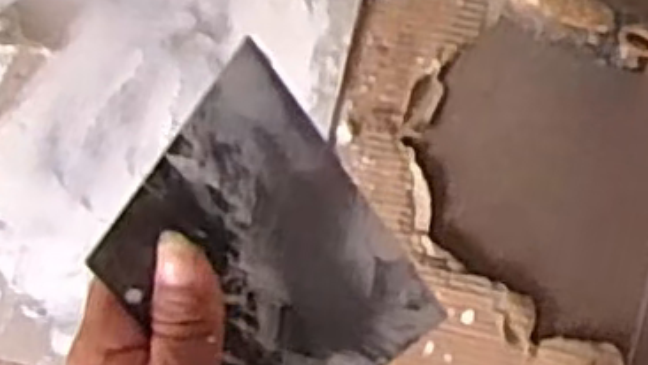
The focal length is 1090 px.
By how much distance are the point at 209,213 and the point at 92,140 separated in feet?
0.592

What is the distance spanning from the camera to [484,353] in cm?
52.7

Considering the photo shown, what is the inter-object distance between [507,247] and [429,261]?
0.124 ft

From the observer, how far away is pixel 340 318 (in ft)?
1.428

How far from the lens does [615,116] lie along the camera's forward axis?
53.1 centimetres

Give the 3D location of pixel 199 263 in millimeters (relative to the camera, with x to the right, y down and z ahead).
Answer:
(-44, 29, 383)

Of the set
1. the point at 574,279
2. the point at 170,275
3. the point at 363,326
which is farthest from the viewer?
the point at 574,279

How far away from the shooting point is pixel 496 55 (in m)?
0.540

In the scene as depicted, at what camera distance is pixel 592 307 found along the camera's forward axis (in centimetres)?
52.5

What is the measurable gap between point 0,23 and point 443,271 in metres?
0.256

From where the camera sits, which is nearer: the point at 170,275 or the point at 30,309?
the point at 170,275

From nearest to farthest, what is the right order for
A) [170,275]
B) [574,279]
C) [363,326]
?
[170,275] → [363,326] → [574,279]

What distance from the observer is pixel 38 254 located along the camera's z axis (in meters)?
0.559

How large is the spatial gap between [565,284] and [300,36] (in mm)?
177

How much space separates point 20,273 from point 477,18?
266 mm

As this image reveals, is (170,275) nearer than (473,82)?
Yes

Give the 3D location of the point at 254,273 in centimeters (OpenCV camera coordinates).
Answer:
(-2.7, 3.5, 41.3)

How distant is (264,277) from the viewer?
41.6 cm

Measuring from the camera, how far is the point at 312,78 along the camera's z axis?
54.4cm

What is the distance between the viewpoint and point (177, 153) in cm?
38.7

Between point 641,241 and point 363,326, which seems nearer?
point 363,326

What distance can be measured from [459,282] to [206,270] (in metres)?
0.183

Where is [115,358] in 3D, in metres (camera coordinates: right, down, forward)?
(-0.073, 0.062, 0.375)
